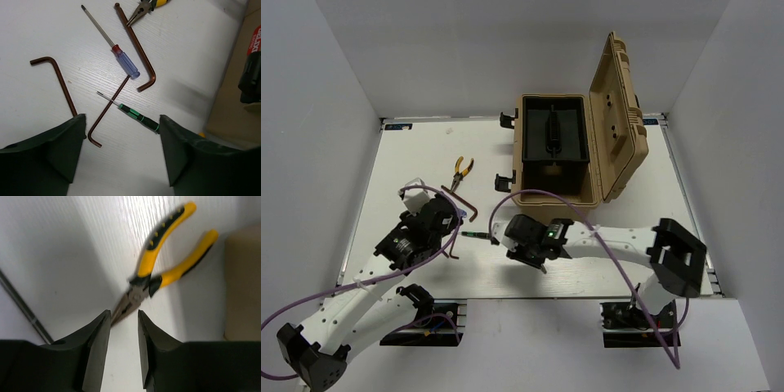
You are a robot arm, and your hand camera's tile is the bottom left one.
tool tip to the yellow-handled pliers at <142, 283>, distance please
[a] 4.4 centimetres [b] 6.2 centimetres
[a] 4.4 centimetres
